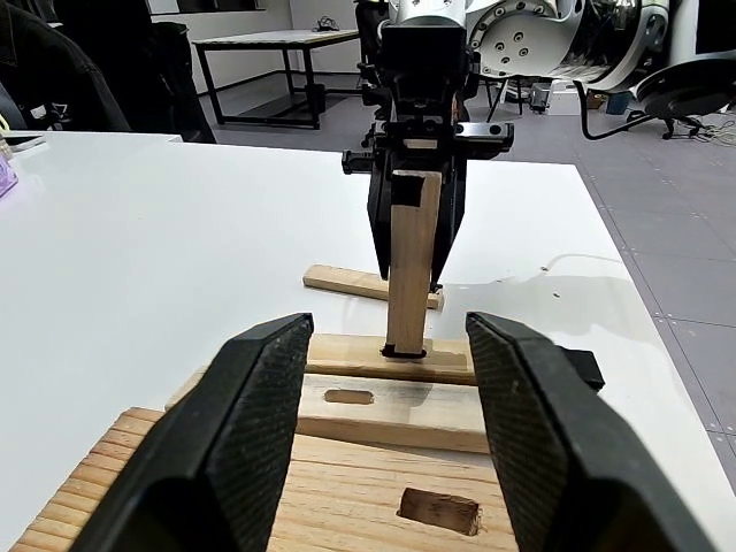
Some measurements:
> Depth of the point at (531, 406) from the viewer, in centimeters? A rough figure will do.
Approximately 6 centimeters.
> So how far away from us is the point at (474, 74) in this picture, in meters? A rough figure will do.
About 0.23 meters.
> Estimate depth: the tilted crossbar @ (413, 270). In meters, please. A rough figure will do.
Roughly 0.20 meters from the viewpoint.
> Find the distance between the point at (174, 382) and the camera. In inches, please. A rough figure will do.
Looks like 10 inches.
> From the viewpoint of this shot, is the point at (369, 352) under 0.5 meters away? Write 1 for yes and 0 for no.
1
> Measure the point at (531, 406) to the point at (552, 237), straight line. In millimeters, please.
I get 400 millimeters.
